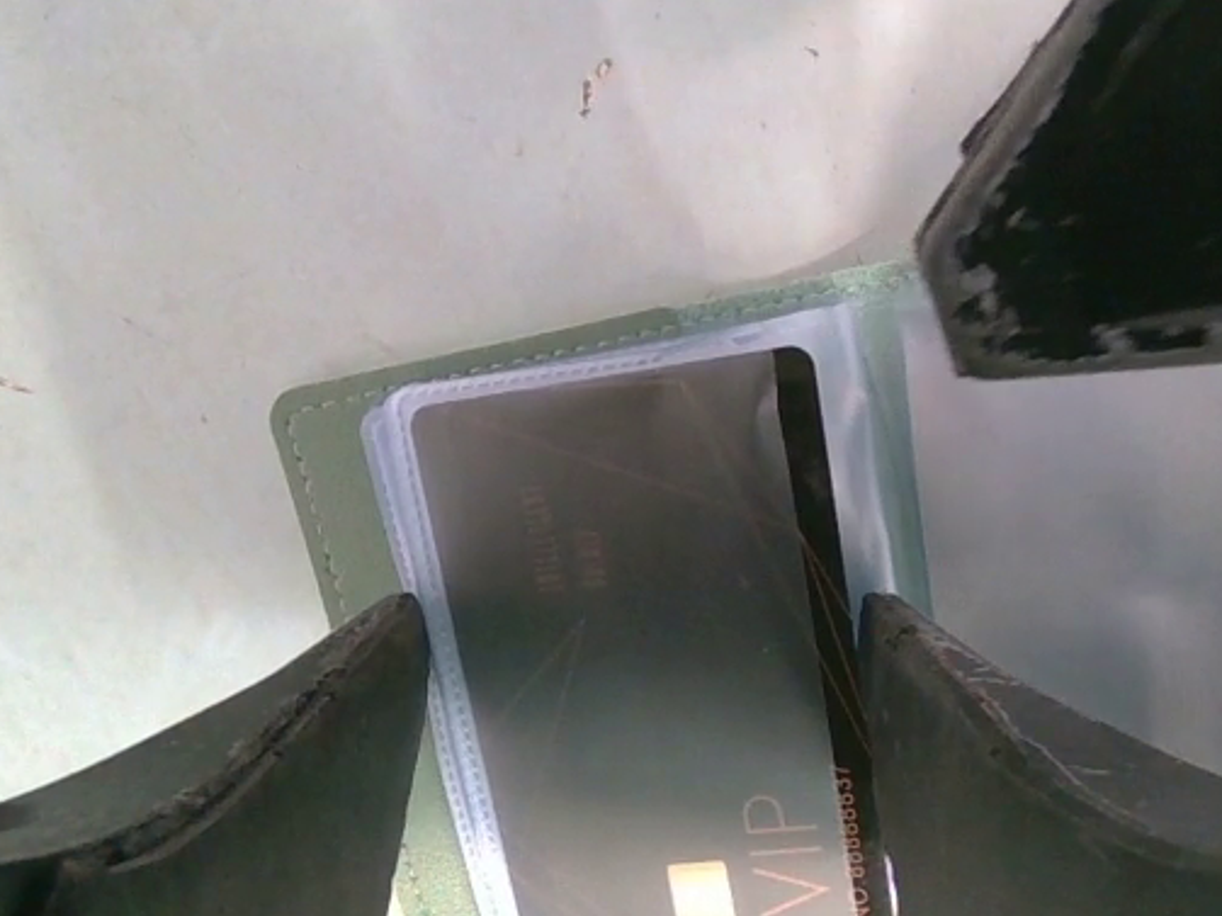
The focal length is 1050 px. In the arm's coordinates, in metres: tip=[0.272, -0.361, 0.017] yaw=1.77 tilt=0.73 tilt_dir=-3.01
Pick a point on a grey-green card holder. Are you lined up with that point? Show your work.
Grey-green card holder: at (326, 465)
Spot straight below the gripper: (640, 621)
Gap right in the image ~ -0.044 m
Gap up in the image ~ 0.022 m
Image right, in the arm's axes = (cos(yaw), sin(yaw)) = (cos(1.77), sin(1.77)) = (-0.198, 0.980)
Image up, in the arm's axes = (-sin(yaw), cos(yaw)) = (-0.980, -0.198)
Move = gap right * image right + gap up * image up = -0.044 * (-0.198, 0.980) + 0.022 * (-0.980, -0.198) = (-0.013, -0.047) m
Goal = tip + move = (0.272, -0.361) + (-0.013, -0.047) = (0.259, -0.408) m
Length of the move = sqrt((-0.013)**2 + (-0.047)**2) = 0.049 m
Lined up (within 0.02 m)? 0.049 >= 0.02, so no
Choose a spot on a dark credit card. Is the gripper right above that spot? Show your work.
Dark credit card: at (625, 715)
Spot straight below the gripper: (640, 621)
Gap right in the image ~ -0.002 m
Gap up in the image ~ -0.012 m
Image right, in the arm's axes = (cos(yaw), sin(yaw)) = (cos(1.77), sin(1.77)) = (-0.198, 0.980)
Image up, in the arm's axes = (-sin(yaw), cos(yaw)) = (-0.980, -0.198)
Move = gap right * image right + gap up * image up = -0.002 * (-0.198, 0.980) + (-0.012) * (-0.980, -0.198) = (0.012, 0.000) m
Goal = tip + move = (0.272, -0.361) + (0.012, 0.000) = (0.284, -0.361) m
Length of the move = sqrt(0.012**2 + 0.000**2) = 0.012 m
Lined up (within 0.02 m)? 0.012 < 0.02, so yes
